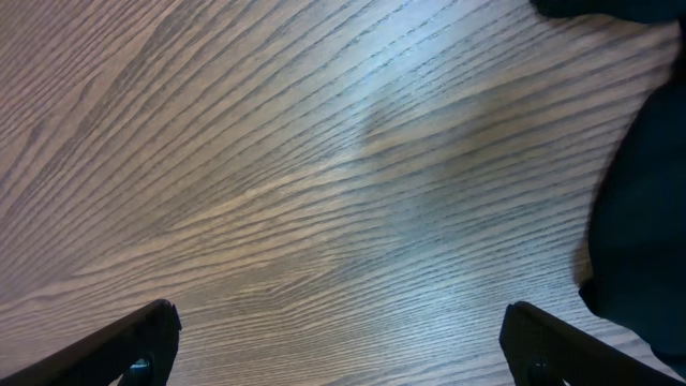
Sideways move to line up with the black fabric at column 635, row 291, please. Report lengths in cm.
Right by 15 centimetres.
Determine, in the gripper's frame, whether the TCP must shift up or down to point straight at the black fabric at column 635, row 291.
Down.
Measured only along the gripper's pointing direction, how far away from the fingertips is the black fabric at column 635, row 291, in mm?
68 millimetres.
